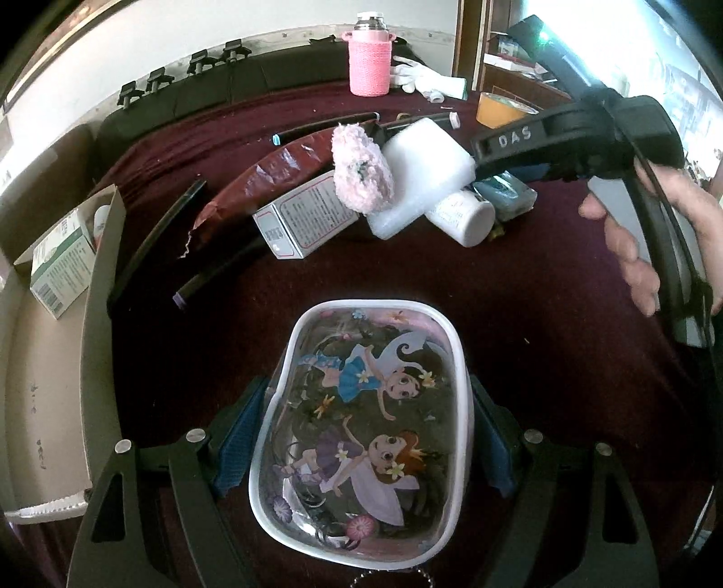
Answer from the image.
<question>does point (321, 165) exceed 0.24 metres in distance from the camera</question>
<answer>No.</answer>
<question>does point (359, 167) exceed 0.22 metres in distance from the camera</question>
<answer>No.</answer>
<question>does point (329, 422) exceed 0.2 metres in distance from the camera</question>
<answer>No.</answer>
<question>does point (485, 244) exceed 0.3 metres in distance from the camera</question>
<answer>No.</answer>
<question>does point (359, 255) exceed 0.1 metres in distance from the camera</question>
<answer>Yes.</answer>
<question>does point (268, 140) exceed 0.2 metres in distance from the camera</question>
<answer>Yes.</answer>
